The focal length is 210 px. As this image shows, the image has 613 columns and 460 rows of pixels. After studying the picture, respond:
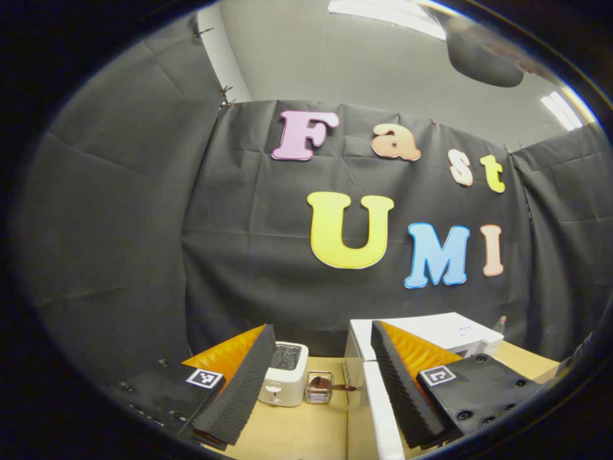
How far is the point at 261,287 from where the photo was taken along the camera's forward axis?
2.354 feet

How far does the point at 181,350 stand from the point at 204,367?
81.8 cm

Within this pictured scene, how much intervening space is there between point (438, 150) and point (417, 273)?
75.5cm

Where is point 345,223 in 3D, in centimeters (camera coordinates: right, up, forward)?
(15.6, 2.8, 80.0)

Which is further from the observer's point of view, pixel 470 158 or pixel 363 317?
pixel 470 158

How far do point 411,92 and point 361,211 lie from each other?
2.04m

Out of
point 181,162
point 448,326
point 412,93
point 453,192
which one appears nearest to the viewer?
point 448,326

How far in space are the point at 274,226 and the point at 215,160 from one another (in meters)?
0.45

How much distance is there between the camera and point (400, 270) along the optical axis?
30.02 inches

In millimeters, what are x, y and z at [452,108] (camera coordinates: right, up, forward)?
(1646, 1638, 1488)

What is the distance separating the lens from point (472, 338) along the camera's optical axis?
13.44 inches

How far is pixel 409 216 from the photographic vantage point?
2.651 ft

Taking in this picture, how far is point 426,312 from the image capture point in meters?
0.72

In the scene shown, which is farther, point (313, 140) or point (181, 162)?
point (313, 140)

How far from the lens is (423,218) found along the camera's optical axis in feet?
2.63

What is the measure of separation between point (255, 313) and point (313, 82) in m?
2.51

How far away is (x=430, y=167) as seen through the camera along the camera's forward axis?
2.758 feet

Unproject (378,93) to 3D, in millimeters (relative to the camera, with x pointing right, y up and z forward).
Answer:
(770, 1765, 1713)

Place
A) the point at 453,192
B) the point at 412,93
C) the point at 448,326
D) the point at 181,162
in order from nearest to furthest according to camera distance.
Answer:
the point at 448,326 < the point at 181,162 < the point at 453,192 < the point at 412,93

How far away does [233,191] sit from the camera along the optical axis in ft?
2.61

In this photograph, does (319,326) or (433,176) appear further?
(433,176)

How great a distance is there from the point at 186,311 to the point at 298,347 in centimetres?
49.7

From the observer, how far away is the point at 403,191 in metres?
0.83
